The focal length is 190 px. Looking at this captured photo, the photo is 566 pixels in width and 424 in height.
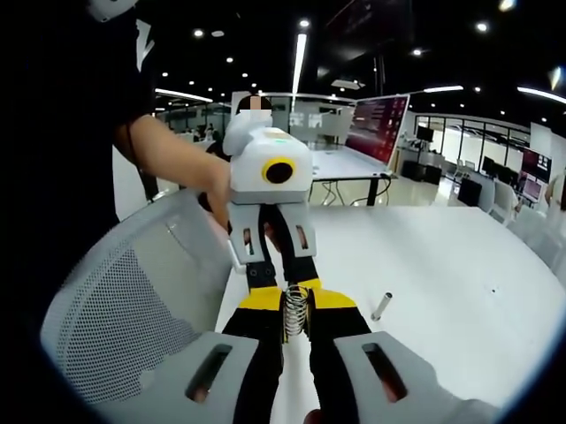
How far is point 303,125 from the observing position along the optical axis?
17.570ft

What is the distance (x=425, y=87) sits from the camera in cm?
320.7

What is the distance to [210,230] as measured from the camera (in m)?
0.34

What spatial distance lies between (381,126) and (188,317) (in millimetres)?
677

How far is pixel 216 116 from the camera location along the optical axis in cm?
493.7

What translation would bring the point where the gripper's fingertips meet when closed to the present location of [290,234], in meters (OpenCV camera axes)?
(-0.004, -0.038, 0.049)

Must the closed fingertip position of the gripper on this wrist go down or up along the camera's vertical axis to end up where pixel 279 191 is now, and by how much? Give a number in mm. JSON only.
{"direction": "up", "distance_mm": 78}

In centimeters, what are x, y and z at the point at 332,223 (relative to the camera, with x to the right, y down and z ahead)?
(11.9, 3.8, 52.5)

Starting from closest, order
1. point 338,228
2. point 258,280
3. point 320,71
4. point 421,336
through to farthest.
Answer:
1. point 258,280
2. point 421,336
3. point 338,228
4. point 320,71

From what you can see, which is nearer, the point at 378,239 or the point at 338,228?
the point at 378,239

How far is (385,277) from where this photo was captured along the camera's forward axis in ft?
1.05

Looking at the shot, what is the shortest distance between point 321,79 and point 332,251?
5.60 metres

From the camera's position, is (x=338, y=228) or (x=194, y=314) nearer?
(x=194, y=314)

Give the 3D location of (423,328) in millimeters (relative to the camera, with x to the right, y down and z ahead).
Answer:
(214, 192, 198)

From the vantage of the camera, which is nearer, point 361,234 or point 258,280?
point 258,280

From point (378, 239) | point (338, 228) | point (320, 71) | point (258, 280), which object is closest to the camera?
point (258, 280)

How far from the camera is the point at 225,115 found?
495.1 centimetres

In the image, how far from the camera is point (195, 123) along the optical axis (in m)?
4.92

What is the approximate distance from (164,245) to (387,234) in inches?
20.30

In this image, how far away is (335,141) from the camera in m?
5.42

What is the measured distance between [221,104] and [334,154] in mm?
5574

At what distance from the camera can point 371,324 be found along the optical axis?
0.745 feet

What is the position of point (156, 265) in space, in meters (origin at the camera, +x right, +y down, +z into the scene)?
(-0.181, 0.076, 0.198)

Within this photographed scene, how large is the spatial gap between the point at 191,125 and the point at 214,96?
3.854 feet

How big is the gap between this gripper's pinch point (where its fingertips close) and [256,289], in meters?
0.03

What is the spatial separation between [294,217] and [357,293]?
20.8cm

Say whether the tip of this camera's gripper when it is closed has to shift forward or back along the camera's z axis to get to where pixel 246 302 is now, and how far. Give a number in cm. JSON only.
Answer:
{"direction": "back", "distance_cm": 3.6}
